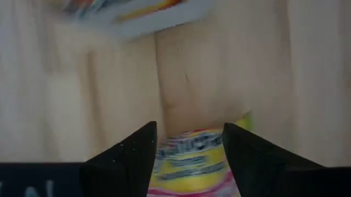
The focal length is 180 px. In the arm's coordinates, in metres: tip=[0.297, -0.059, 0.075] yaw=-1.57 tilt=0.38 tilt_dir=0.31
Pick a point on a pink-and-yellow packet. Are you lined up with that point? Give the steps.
Pink-and-yellow packet: pixel (191, 164)
Where the gripper would land: (196, 118)
Error right in the image ≈ -0.004 m
Error up in the image ≈ -0.040 m
Image right, in the arm's axes = (cos(yaw), sin(yaw)) = (cos(-1.57), sin(-1.57)) = (0.001, -1.000)
Image up, in the arm's axes = (-sin(yaw), cos(yaw)) = (1.000, 0.001)
Move = error right * image right + error up * image up = -0.004 * (0.001, -1.000) + (-0.040) * (1.000, 0.001) = (-0.040, 0.004) m
Goal = tip + move = (0.297, -0.059) + (-0.040, 0.004) = (0.257, -0.055) m
Distance to move = sqrt((-0.040)^2 + 0.004^2) = 0.040 m
Lined up (within 0.02 m)? 0.040 >= 0.02, so no
